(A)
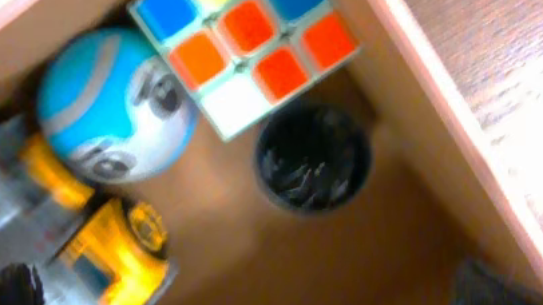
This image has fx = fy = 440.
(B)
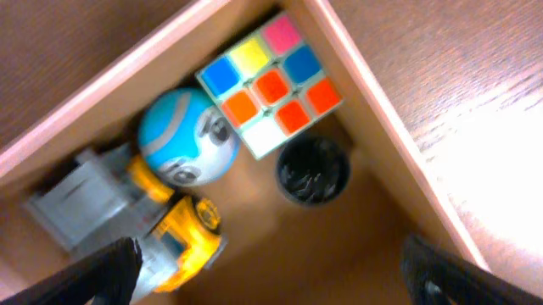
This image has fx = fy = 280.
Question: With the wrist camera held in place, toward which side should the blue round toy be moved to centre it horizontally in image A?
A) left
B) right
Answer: B

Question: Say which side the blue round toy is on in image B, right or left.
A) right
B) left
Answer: B

